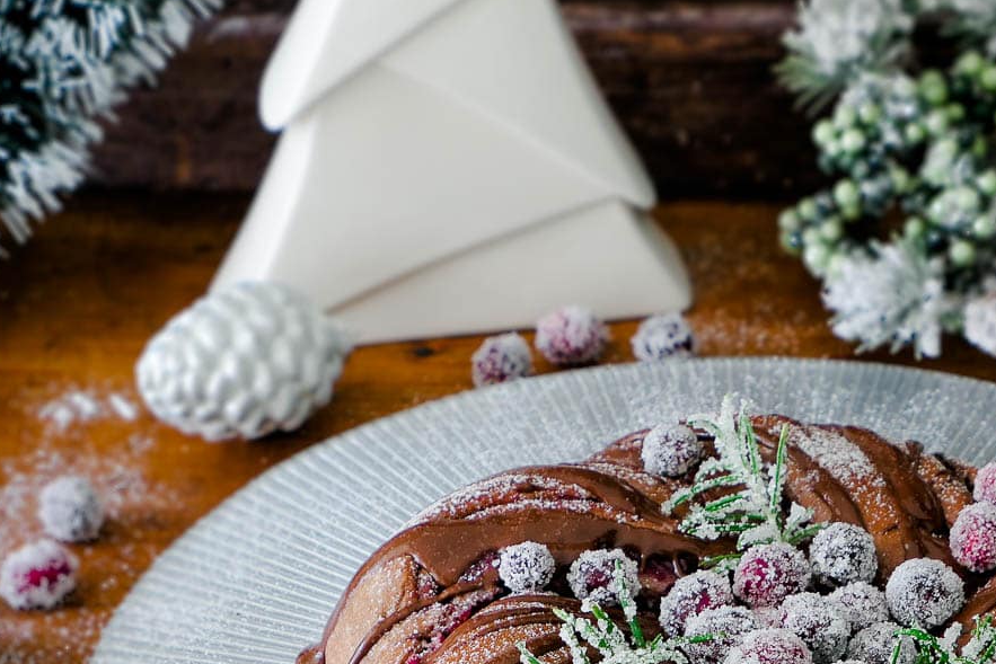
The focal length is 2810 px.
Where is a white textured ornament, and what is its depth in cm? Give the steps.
Location: (243, 363)
Endpoints: (138, 388), (344, 341)
Span in the image = sqrt((344 - 138)^2 + (388 - 341)^2) = 211 px
Real span ≈ 6.3 cm
Distance = focal length * real span / span in the image = 2810 * 6.3 / 211 = 83.9 cm
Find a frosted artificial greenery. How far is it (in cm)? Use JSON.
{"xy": [992, 153], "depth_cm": 90.3}
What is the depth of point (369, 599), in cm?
70.5
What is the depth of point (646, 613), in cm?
69.3
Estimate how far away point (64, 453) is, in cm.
85.4
